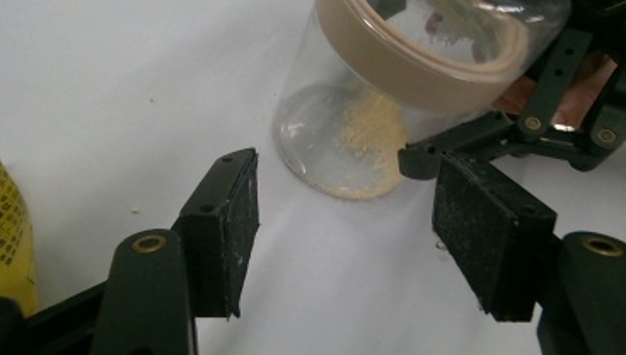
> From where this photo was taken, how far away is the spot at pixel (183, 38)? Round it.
20 centimeters
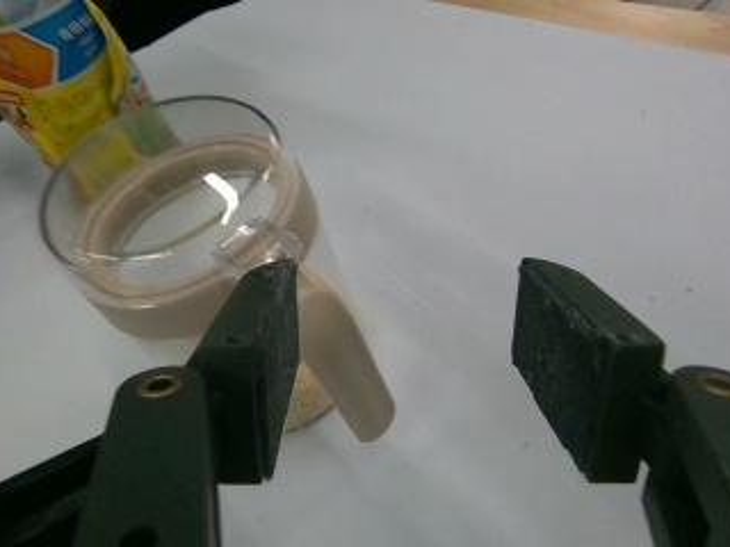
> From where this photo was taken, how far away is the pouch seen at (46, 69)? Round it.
24 centimeters
